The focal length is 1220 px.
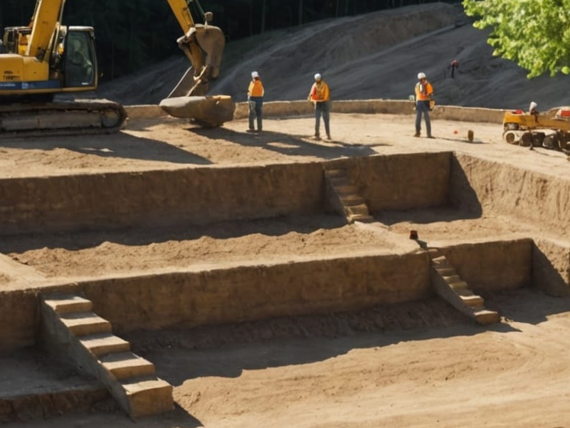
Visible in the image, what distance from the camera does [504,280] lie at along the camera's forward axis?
2320cm

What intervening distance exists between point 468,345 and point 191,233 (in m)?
5.74

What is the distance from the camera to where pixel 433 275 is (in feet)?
73.1

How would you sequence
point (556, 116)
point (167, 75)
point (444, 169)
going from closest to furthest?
point (444, 169), point (556, 116), point (167, 75)

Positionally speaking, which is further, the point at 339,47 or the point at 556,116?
the point at 339,47

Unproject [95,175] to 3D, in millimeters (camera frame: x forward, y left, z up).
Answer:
(22954, 3577, 724)

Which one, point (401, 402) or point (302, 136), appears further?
point (302, 136)

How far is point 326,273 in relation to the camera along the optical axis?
2118 cm

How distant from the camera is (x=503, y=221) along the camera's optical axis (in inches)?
978

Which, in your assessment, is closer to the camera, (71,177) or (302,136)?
(71,177)

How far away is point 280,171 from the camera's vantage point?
2458cm

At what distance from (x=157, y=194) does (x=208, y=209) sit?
109 cm

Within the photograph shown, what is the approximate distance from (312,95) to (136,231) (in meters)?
6.02

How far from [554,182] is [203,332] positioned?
26.2ft

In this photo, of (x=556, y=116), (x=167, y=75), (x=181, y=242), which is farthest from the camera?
(x=167, y=75)

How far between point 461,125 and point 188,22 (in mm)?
8443

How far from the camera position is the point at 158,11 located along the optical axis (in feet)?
184

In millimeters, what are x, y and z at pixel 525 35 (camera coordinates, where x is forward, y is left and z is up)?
(27220, -5298, 3949)

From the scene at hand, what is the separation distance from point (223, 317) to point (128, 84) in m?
32.9

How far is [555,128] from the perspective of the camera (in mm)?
28953

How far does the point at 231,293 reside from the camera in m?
20.4

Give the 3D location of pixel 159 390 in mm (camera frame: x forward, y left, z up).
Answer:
(16855, 1722, -2417)

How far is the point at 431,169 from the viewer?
1036 inches
